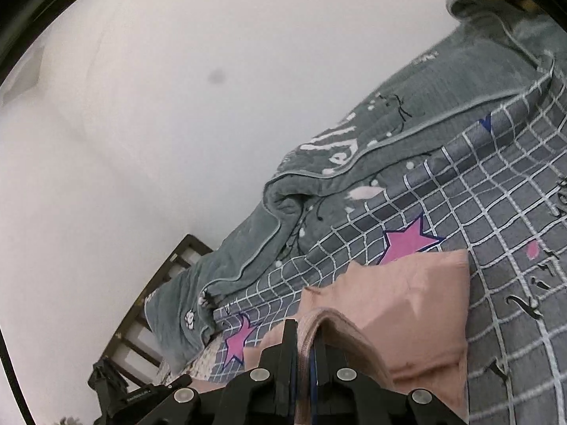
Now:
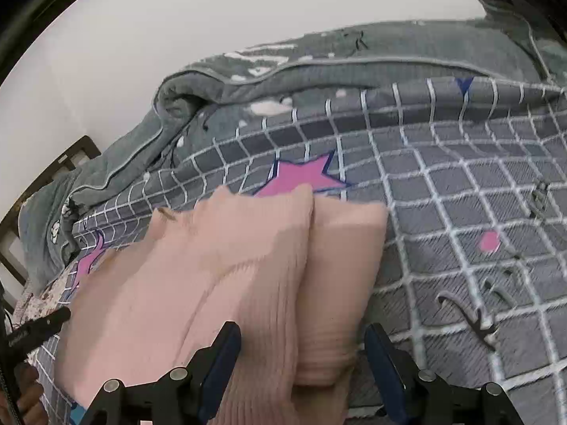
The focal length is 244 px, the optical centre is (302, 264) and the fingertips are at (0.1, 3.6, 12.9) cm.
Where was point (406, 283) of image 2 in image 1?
[487, 296]
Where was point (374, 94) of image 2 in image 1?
[433, 160]
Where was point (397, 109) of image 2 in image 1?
[452, 166]
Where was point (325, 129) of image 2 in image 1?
[410, 198]
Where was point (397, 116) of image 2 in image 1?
[454, 171]
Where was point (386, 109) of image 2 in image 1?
[445, 169]
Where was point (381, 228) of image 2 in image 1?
[466, 267]
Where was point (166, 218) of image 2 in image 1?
[315, 294]
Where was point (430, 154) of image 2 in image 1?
[485, 196]
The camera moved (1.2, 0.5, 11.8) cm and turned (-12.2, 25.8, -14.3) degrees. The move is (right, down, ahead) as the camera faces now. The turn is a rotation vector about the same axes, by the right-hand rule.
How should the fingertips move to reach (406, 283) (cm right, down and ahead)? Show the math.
Same point in image 1: (487, 296)
Lens distortion: too large to triangulate
Estimated depth ≈ 14.2 cm
Right of the camera ≈ 6.5 cm
Down from the camera ≈ 1.2 cm
Offset = (right, down, depth) - fingertips = (6.5, 1.2, 14.2) - (0.1, 3.6, 12.9) = (6.4, -2.4, 1.3) cm
Is that point where the fingertips would close? no
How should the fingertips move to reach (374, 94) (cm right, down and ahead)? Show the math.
Same point in image 1: (433, 160)
Lens distortion: too large to triangulate
Estimated depth ≈ 22.3 cm
Right of the camera ≈ 8.3 cm
Down from the camera ≈ -19.9 cm
Offset = (right, down, depth) - fingertips = (8.3, -19.9, 22.3) - (0.1, 3.6, 12.9) = (8.2, -23.5, 9.4) cm
Is that point where the fingertips would close? no
